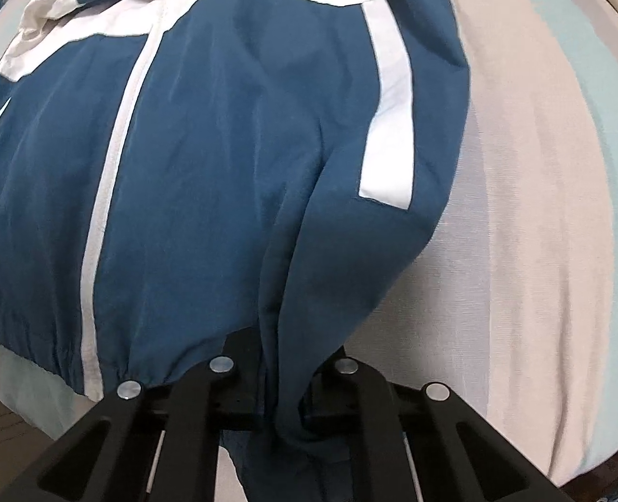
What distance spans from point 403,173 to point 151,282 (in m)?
0.126

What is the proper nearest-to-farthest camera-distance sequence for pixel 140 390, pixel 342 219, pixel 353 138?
1. pixel 140 390
2. pixel 342 219
3. pixel 353 138

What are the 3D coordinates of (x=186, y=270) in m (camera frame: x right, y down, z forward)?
(-0.058, 0.010, 0.133)

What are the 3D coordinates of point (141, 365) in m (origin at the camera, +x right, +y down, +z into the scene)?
(-0.083, 0.059, 0.127)

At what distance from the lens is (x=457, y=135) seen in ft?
0.415

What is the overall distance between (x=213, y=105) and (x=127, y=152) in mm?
55

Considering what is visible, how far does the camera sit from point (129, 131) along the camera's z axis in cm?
14.0

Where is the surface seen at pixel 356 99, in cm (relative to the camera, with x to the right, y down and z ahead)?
(2.5, -7.6, 13.7)

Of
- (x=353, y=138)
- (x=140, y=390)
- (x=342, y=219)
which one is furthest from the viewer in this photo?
(x=353, y=138)

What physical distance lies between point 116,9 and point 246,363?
0.325m

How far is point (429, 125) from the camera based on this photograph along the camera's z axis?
5.00 inches

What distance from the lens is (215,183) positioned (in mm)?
137

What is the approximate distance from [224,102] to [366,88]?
0.250ft

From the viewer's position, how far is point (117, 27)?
0.171 metres

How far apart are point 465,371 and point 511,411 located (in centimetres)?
5.9

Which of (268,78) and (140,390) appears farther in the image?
(268,78)

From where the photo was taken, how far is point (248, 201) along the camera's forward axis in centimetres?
13.3

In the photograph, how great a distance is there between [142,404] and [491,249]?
0.173 m

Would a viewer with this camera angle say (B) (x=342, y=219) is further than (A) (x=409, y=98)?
No

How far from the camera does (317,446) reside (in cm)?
8.4

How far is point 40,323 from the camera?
0.403ft

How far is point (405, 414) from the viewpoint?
74mm

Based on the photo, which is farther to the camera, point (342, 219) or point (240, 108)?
point (240, 108)
